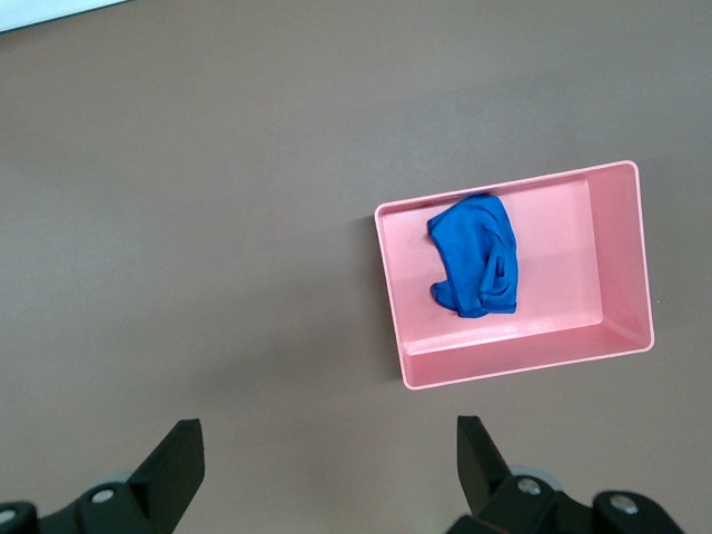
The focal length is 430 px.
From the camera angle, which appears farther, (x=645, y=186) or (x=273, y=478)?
(x=273, y=478)

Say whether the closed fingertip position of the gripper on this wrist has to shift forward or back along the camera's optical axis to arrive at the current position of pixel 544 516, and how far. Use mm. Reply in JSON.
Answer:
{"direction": "back", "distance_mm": 69}

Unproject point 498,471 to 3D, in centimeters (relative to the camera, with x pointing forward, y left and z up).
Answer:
(11.5, -3.8, -5.4)

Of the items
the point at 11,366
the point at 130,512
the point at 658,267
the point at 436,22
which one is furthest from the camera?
the point at 11,366

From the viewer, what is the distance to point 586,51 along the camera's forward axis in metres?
0.588

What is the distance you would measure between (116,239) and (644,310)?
2.428ft

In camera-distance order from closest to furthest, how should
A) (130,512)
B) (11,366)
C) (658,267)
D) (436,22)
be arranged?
(130,512), (436,22), (658,267), (11,366)

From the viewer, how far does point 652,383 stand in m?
0.648

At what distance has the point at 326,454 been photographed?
675mm

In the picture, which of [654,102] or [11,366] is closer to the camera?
[654,102]

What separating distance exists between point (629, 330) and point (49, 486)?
918mm

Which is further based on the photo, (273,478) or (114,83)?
(273,478)

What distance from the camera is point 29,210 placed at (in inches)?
24.98

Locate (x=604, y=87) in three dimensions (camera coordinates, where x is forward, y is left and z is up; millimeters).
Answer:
(594, -343, 253)

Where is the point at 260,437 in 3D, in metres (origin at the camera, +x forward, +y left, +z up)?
(0.674, 0.153, -0.266)

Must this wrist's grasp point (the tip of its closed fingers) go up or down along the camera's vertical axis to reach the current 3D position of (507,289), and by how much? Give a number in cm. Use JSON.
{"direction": "up", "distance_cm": 3.1}

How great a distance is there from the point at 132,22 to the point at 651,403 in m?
0.943

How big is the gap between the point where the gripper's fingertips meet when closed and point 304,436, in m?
0.553

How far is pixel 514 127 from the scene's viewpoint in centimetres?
60.4

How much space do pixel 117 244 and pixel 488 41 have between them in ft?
1.996

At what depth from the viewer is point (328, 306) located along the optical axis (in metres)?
0.644

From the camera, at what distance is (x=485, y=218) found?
0.589 meters

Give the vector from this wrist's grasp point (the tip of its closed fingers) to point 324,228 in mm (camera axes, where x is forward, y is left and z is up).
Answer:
(465, 39, 118)

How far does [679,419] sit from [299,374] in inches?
23.10

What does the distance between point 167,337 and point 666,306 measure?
75.1 cm

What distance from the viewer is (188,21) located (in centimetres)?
59.4

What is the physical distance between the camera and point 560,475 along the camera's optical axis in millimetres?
671
